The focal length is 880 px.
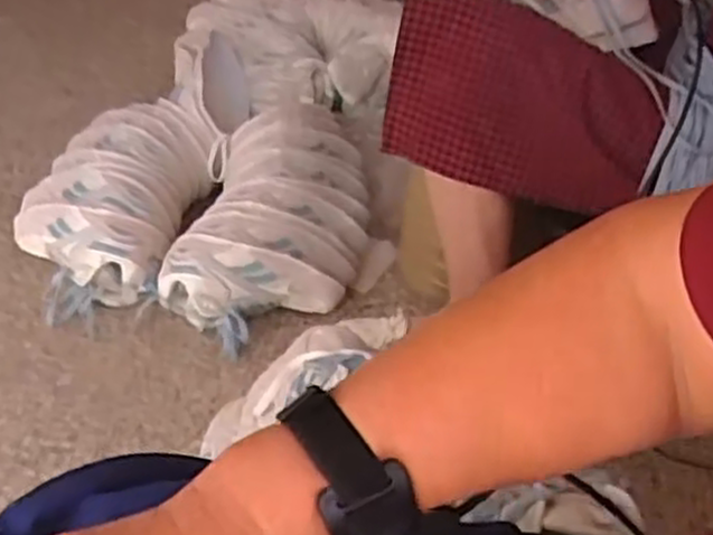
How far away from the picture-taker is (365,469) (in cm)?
33.5

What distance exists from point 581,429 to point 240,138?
99.3 centimetres

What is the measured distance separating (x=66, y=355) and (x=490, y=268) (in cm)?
53.4

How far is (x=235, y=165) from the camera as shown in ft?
4.038

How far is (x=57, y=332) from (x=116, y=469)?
26.77 inches

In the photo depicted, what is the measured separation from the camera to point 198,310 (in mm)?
1095

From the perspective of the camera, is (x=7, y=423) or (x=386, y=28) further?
(x=386, y=28)

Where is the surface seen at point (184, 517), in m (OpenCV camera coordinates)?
(-0.065, 0.095, 0.335)

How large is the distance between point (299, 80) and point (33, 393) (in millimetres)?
633

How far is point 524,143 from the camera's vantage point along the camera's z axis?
90.1cm

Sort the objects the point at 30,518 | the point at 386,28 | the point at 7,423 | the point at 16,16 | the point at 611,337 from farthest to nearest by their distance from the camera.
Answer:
the point at 16,16 > the point at 386,28 > the point at 7,423 > the point at 30,518 > the point at 611,337

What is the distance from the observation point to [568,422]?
0.338 metres

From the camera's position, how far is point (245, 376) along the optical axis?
108.0 centimetres

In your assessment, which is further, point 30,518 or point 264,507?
point 30,518

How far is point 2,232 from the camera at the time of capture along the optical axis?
4.162 ft

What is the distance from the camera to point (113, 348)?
1.112 meters

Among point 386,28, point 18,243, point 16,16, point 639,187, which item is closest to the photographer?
point 639,187

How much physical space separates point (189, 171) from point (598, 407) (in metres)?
1.002

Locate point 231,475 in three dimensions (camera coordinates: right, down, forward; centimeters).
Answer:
(-4.8, 8.0, 34.2)

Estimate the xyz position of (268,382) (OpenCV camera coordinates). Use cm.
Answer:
(-8.6, 11.2, 86.3)

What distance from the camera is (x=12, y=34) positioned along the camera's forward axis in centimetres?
171.6

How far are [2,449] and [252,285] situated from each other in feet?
1.094

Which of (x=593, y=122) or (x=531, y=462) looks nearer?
(x=531, y=462)
